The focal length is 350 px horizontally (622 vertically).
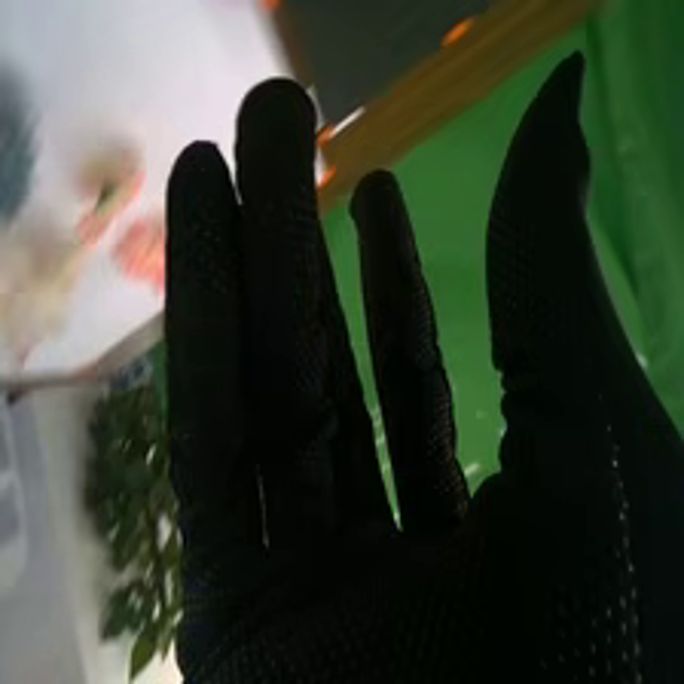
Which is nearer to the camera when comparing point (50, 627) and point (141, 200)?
point (141, 200)

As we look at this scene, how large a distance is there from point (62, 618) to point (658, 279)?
3324mm

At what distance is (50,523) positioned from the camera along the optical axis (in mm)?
2312

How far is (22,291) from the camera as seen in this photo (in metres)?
0.199

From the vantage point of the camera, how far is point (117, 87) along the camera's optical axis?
16.2 cm

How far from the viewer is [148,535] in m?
2.717

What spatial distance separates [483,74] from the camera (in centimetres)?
35.1

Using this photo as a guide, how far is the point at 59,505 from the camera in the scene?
2.353 m

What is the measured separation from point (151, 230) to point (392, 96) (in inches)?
7.90

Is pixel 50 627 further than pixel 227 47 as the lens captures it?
Yes

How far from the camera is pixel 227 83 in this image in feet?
0.644

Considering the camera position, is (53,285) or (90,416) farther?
(90,416)

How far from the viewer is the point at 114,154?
0.189m

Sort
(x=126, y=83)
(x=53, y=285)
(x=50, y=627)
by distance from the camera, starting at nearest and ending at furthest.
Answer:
1. (x=126, y=83)
2. (x=53, y=285)
3. (x=50, y=627)

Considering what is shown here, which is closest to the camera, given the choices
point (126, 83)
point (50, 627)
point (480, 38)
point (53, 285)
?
point (126, 83)

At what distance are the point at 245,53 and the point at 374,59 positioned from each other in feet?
0.328

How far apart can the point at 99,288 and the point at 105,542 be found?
9.862 feet

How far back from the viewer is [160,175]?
22.0 centimetres

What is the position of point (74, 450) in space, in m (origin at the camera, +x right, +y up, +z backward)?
(-1.995, -0.459, -2.520)

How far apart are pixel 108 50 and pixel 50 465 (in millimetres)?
2968

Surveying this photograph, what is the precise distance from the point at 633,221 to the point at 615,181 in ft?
0.287

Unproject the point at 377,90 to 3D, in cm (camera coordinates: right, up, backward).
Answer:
(2.6, 11.3, -27.8)

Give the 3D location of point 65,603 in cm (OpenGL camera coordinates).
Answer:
(-188.3, -99.7, -230.3)
